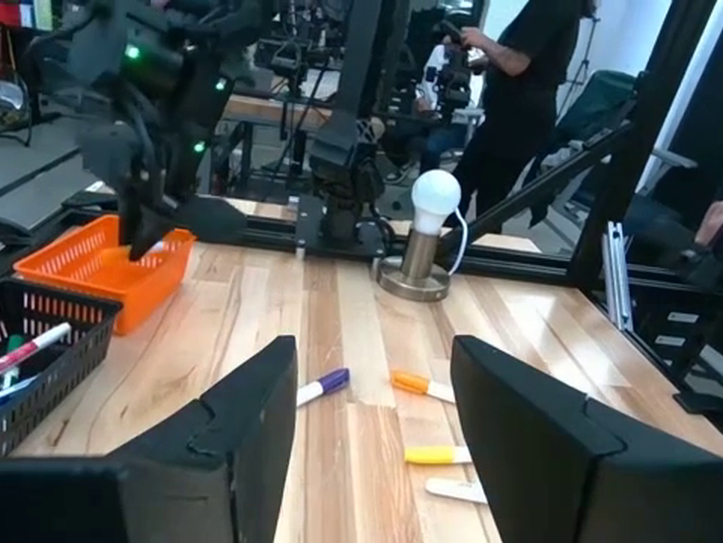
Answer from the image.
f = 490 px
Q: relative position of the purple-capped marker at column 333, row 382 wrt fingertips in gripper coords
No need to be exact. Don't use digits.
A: twelve millimetres left / one hundred seventy-nine millimetres down / two hundred seventy-five millimetres forward
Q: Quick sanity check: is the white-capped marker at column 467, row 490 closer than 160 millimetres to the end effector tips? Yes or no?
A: no
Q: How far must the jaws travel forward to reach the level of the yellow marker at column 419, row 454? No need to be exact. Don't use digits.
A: two hundred eight millimetres
